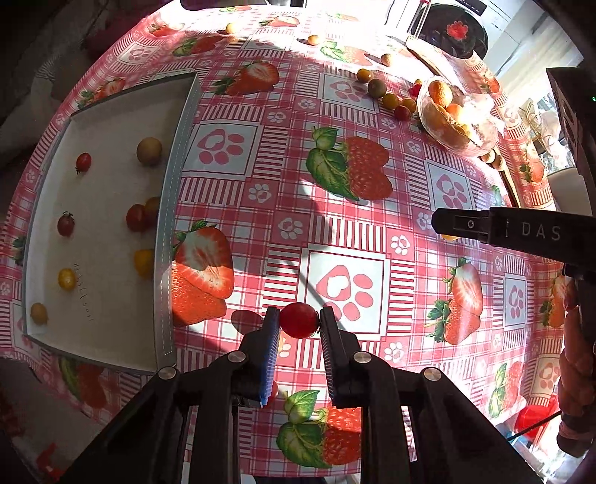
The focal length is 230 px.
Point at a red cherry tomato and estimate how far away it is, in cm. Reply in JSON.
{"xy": [298, 319], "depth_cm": 11.9}
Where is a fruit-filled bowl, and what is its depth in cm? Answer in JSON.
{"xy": [450, 116], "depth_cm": 21.7}
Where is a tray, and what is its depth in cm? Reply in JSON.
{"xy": [114, 319], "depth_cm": 14.9}
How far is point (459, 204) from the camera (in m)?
0.217
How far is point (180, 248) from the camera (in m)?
0.175
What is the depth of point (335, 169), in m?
0.205
